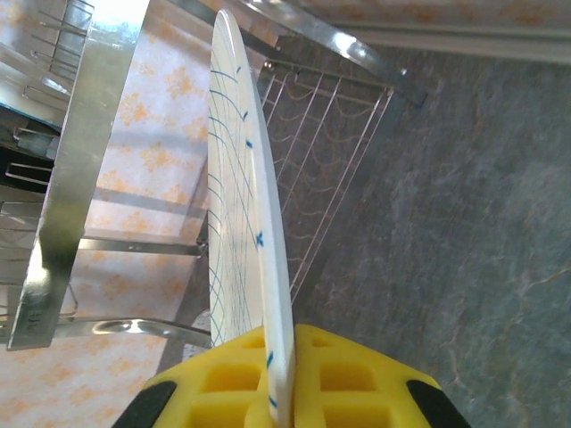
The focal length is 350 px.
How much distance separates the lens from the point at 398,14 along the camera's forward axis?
0.525 meters

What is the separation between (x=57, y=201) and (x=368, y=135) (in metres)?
0.349

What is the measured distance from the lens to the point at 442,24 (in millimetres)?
472

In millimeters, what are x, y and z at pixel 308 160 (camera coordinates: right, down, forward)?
(29, -75, 524)

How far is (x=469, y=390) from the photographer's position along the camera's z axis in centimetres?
36.2

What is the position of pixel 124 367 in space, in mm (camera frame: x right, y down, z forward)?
(-386, 367, 810)

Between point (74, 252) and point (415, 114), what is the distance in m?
0.411

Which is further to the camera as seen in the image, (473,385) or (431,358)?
(431,358)

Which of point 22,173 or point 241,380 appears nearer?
point 241,380

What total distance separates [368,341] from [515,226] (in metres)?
0.226

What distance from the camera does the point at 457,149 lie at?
1.329 feet

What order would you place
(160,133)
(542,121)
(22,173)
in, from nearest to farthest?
(22,173)
(542,121)
(160,133)

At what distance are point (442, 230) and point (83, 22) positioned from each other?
50.1cm

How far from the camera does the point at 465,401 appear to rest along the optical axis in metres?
0.364

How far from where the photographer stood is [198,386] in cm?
6.2

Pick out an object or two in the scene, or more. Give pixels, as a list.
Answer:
- plaid plate [245,205]

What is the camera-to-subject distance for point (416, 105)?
0.451 meters

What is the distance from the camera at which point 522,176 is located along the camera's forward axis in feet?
1.160
